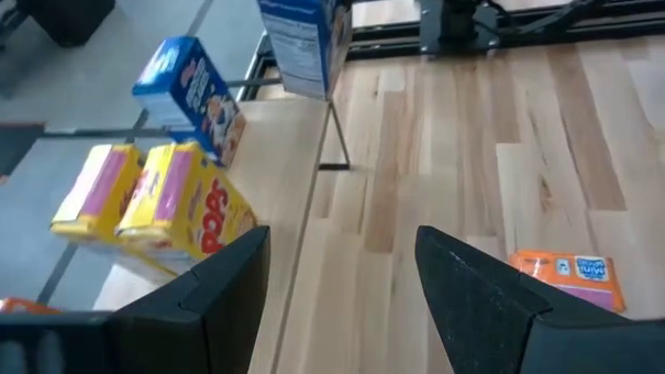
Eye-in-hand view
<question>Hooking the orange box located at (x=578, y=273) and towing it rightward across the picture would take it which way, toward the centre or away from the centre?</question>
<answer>away from the centre</answer>
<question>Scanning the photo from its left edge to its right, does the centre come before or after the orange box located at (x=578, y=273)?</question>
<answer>before</answer>
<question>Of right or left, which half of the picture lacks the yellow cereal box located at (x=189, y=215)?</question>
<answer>right</answer>
